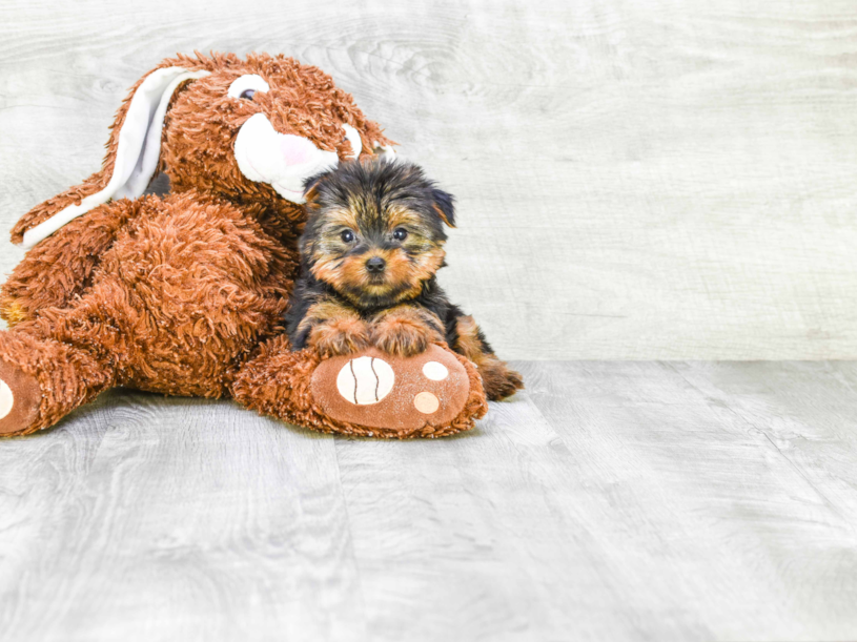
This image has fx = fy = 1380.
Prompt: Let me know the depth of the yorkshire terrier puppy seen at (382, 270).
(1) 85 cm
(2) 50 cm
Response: (1) 85 cm

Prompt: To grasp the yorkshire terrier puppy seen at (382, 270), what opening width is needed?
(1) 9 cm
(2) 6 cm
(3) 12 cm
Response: (3) 12 cm

